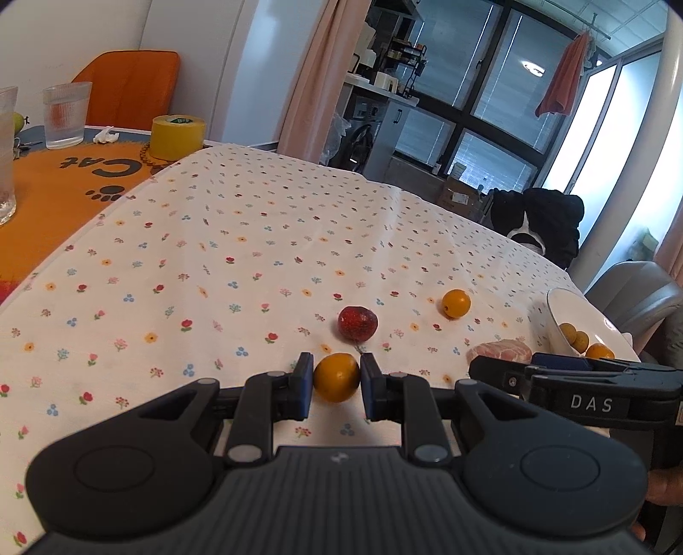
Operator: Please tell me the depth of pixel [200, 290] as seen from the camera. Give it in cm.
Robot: around 18.3 centimeters
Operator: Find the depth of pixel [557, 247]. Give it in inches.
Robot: around 41.1 inches
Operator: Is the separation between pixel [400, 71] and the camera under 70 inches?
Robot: no
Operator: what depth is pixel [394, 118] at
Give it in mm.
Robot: around 2144 millimeters
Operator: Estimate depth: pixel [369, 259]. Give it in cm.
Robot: around 29.0 centimeters
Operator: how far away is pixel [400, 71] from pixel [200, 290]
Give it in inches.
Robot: around 113.9 inches
